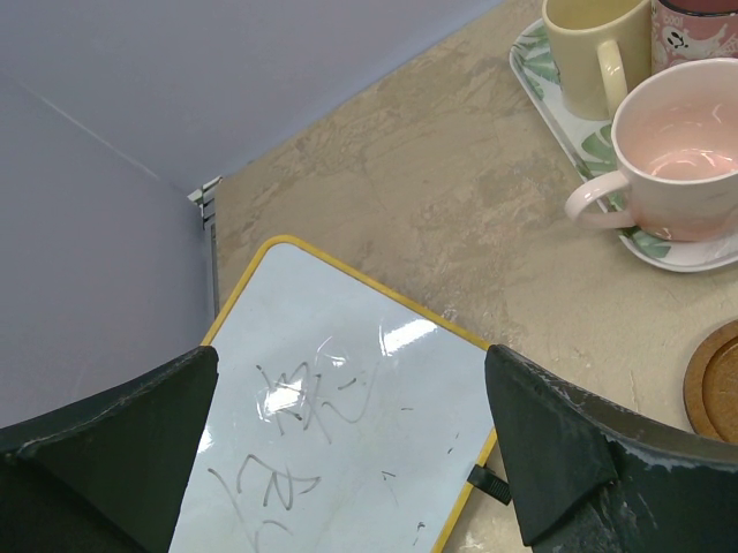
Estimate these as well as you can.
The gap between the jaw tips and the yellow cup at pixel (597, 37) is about 31 cm.
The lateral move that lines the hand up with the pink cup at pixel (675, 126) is 22 cm right.
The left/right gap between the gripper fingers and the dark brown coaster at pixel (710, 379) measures 22 cm right.
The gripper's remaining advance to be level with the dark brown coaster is 6 cm.
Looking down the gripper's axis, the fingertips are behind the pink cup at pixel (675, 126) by 21 cm.
